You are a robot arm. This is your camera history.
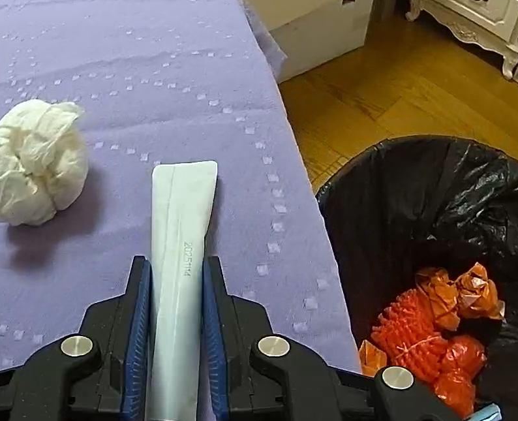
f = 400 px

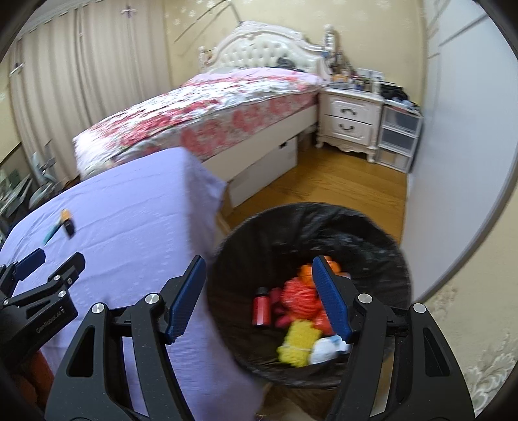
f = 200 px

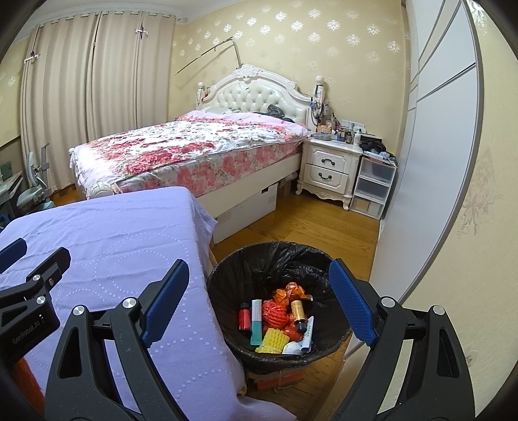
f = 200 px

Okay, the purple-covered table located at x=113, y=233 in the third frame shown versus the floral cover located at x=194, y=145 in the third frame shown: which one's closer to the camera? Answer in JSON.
{"answer": "purple-covered table"}
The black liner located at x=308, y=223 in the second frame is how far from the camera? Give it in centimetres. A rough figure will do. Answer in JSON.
{"answer_cm": 32}
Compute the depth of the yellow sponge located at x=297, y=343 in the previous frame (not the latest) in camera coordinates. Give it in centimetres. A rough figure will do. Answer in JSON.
{"answer_cm": 23}
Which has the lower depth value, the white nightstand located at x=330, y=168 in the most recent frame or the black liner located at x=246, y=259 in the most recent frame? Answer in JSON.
{"answer": "black liner"}
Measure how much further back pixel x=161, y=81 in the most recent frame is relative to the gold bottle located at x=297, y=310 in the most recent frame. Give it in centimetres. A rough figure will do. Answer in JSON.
{"answer_cm": 209}
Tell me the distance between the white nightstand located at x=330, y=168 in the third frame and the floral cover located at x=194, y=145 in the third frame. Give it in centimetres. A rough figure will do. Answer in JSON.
{"answer_cm": 119}
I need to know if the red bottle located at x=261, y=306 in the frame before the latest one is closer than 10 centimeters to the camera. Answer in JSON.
{"answer": false}
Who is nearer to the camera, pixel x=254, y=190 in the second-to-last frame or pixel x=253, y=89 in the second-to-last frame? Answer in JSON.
{"answer": "pixel x=253, y=89 in the second-to-last frame"}
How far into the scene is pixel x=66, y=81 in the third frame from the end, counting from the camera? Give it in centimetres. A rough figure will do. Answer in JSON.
{"answer_cm": 18}
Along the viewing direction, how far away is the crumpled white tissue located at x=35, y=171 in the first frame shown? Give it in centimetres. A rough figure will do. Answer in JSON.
{"answer_cm": 12}
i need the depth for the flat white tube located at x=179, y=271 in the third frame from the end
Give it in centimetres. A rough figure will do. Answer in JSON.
{"answer_cm": 12}
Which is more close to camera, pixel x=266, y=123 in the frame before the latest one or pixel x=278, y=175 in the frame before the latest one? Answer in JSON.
{"answer": "pixel x=266, y=123 in the frame before the latest one"}
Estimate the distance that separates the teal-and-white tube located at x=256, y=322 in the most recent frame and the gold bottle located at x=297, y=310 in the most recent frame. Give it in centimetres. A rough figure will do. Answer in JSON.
{"answer_cm": 8}
